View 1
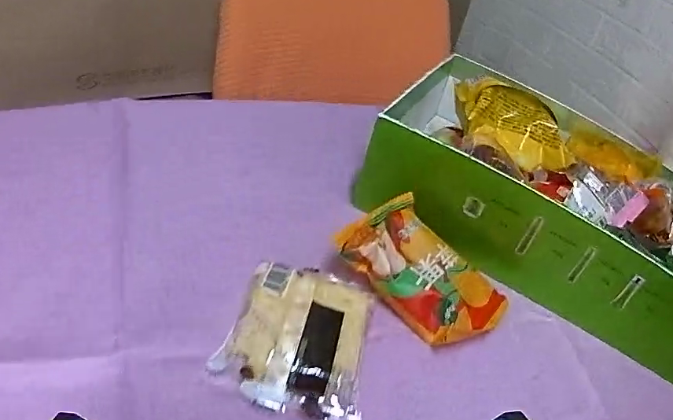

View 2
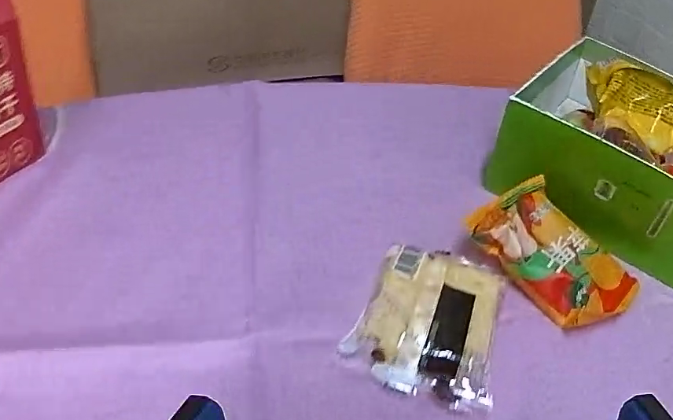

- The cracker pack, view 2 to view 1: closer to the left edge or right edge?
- left edge
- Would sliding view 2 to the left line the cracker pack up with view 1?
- yes
